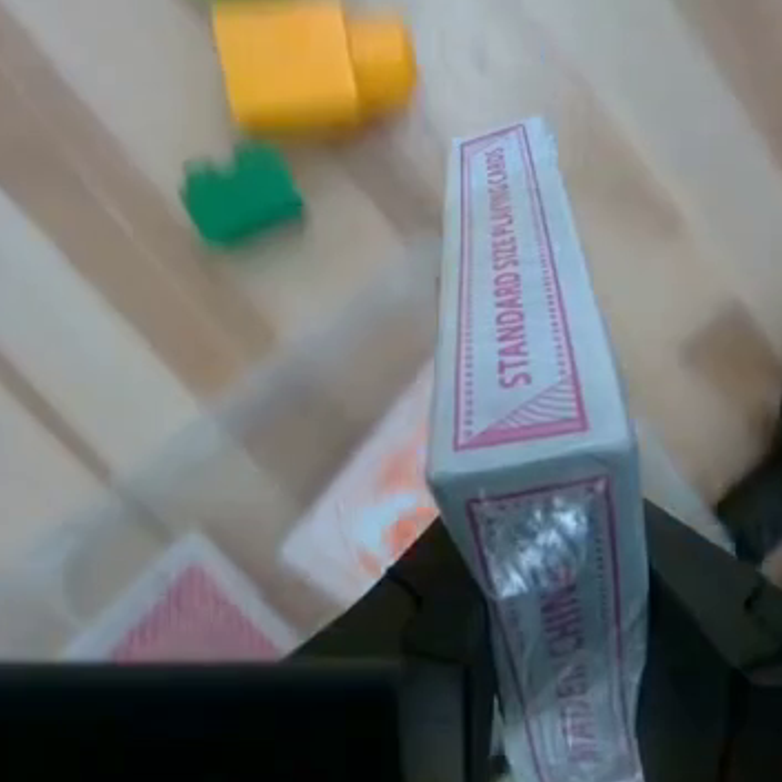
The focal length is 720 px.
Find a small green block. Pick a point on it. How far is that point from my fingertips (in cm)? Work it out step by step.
Where the fingertips would meet: at (558, 516), depth ≈ 10.9 cm
Small green block: at (244, 198), depth ≈ 21.4 cm
Ahead = object depth − fingertip depth = 21.4 − 10.9 = 10.5 cm
Right of the fingertips ≈ -8.3 cm
Down from the fingertips ≈ -7.7 cm
Straight-line distance = √(ahead² + right² + down²) = √(10.5² + (-8.3)² + (-7.7)²) = 15.4 cm
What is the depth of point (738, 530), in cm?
27.3
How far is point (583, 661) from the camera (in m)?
0.080
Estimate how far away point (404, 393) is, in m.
0.258
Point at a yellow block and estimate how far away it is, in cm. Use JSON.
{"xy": [306, 58], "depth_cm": 21.3}
